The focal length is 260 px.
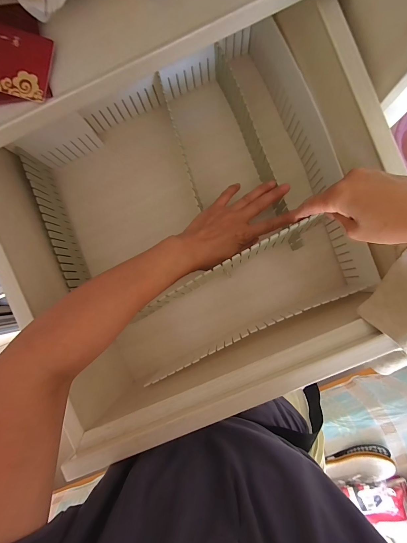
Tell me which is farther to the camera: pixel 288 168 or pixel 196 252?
pixel 288 168

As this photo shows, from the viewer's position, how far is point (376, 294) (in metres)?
0.274

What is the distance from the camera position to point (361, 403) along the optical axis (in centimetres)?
73.4

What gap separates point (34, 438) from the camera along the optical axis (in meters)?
0.179

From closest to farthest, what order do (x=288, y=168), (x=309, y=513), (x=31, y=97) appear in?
(x=309, y=513)
(x=31, y=97)
(x=288, y=168)

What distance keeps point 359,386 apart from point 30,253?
94.0cm

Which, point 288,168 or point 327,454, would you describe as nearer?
point 288,168

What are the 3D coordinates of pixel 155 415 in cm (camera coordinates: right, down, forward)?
(-5.4, 16.3, 27.8)

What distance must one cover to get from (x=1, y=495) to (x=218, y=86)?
547 mm

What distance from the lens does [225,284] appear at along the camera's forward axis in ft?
1.459

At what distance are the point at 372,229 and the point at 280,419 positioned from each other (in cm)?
29.3

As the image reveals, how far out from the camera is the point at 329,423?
71.2cm

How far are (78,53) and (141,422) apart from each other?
1.227 feet

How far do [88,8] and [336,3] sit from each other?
9.33 inches

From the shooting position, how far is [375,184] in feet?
0.736

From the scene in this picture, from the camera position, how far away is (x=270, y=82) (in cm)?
43.7

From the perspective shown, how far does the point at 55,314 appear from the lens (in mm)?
241

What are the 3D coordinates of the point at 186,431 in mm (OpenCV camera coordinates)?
(-17, 169, 258)

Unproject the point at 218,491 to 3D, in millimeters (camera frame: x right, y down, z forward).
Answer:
(14, 209, 226)

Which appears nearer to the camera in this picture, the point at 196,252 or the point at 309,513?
the point at 309,513

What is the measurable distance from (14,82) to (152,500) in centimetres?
39.5

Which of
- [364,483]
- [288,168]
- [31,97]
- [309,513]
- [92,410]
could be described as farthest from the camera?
[364,483]

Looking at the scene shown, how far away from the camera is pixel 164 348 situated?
0.442 metres
